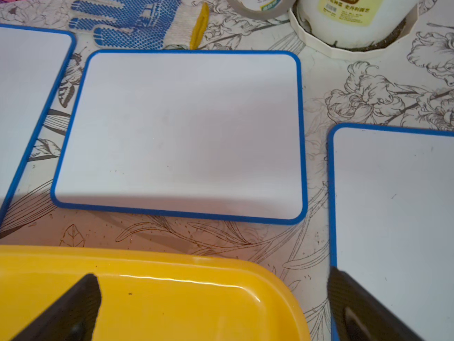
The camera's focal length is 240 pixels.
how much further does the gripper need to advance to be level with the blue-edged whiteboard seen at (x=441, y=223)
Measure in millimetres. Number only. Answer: 125
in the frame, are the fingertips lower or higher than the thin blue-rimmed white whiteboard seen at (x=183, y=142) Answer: lower
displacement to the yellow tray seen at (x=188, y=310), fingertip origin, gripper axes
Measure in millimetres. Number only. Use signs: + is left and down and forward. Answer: (27, 149, 82)
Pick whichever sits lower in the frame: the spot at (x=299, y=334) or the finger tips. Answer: the spot at (x=299, y=334)
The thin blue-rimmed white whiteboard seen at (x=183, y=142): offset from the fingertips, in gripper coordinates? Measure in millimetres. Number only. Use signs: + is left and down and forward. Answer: (41, 32, 206)
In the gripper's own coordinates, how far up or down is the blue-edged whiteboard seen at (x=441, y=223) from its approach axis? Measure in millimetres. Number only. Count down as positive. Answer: 80
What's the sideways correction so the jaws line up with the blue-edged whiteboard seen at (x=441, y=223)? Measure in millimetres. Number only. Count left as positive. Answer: -233
